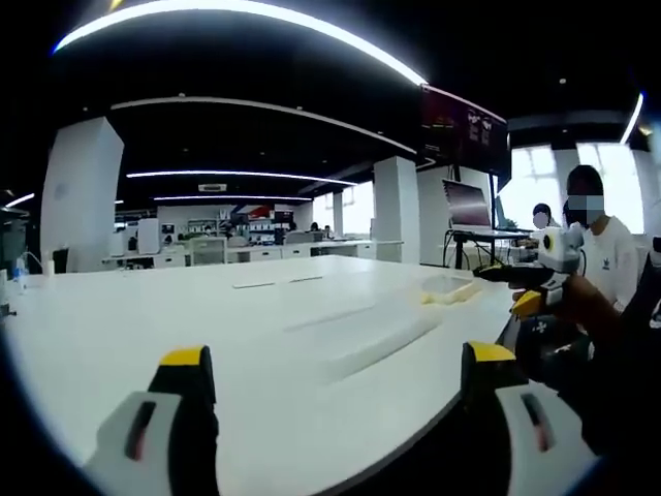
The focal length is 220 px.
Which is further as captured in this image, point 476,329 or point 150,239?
point 150,239

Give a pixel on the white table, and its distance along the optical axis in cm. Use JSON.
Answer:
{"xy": [155, 311], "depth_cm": 32.1}

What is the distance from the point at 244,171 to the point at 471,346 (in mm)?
5390

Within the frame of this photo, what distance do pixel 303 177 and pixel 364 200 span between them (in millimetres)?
1717

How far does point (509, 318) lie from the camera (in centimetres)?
26.9

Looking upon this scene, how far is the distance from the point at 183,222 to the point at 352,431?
6692mm

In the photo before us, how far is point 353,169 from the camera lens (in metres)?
5.376

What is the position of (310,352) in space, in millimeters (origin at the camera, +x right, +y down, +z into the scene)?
(-32, 132, 248)

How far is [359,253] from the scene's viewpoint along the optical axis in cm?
328.2

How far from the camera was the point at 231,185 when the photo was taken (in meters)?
5.434

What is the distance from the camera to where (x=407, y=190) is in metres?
4.466

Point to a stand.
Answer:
[490, 238]

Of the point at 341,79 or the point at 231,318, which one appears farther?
the point at 341,79

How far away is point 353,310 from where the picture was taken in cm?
40.2

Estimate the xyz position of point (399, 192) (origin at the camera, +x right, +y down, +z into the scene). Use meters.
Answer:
(1.320, -1.136, 4.342)

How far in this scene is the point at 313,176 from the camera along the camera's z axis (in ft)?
17.809

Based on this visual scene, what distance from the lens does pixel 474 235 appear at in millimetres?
732

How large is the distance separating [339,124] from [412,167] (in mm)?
2311
